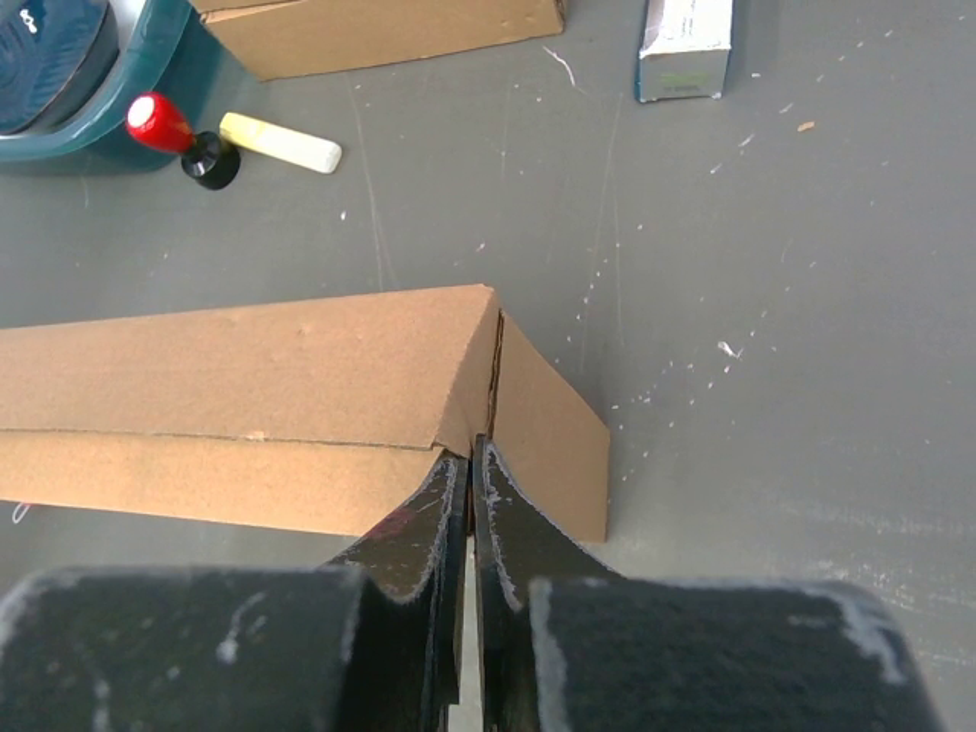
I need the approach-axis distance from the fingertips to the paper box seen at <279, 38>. Approx. 38.8 cm.
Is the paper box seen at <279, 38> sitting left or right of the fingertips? Left.
